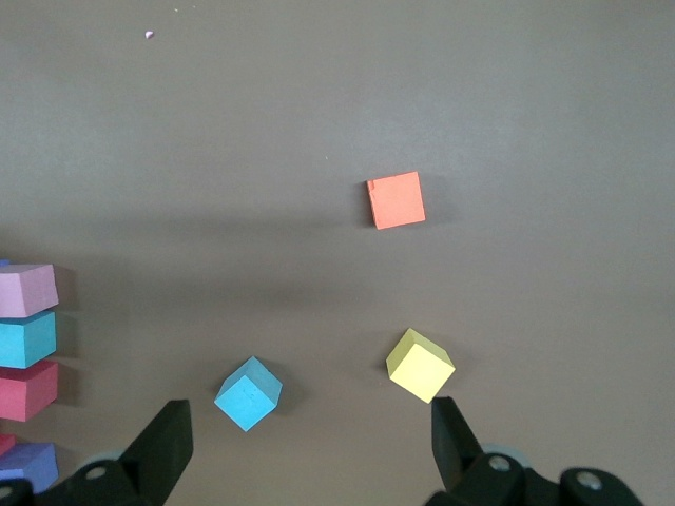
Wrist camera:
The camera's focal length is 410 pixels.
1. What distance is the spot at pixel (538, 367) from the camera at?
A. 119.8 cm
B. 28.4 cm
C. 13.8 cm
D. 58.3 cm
D
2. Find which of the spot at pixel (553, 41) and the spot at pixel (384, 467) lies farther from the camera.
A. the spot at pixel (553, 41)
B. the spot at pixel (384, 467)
B
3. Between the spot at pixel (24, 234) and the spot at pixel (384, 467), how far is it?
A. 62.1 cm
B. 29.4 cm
A
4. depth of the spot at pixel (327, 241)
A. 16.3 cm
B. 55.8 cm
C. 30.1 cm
B
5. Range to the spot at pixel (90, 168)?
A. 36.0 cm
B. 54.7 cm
B
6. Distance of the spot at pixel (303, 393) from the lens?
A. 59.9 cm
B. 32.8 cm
A
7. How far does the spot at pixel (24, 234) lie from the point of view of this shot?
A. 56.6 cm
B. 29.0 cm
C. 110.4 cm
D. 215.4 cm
A
